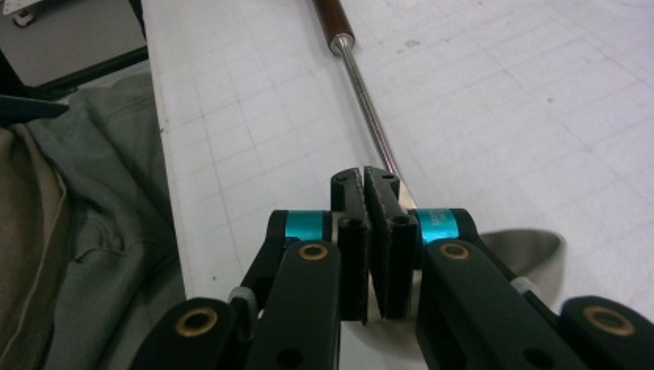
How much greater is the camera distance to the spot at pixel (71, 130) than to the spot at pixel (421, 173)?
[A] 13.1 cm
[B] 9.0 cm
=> A
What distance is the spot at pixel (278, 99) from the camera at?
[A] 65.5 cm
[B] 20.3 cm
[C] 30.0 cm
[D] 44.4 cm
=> B
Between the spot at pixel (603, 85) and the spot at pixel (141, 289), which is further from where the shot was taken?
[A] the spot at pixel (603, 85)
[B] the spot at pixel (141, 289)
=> B
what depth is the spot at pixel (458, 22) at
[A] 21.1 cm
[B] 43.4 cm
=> A
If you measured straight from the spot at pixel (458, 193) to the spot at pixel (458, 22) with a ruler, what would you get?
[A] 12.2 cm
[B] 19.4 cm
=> A
